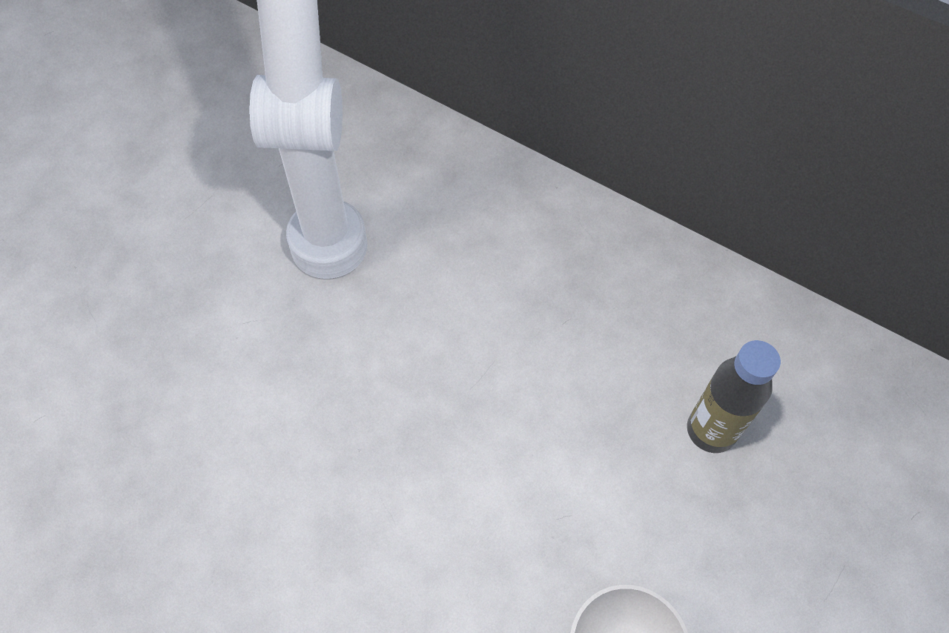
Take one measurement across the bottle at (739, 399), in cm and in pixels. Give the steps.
Physical size ≈ 4.3 cm
Edges: (711, 379), (758, 413)
Apparent size = √((758 - 711)² + (413 - 379)²) = 58 px
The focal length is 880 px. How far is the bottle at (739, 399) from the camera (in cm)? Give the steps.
Depth = focal length × physical size / apparent size = 880 × 4.3 / 58 = 65.2 cm
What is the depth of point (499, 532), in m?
0.715
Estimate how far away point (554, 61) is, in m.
0.790
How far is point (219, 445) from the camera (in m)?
0.748
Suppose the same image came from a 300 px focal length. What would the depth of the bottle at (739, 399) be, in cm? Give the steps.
Depth = focal length × physical size / apparent size = 300 × 4.3 / 58 = 22.2 cm
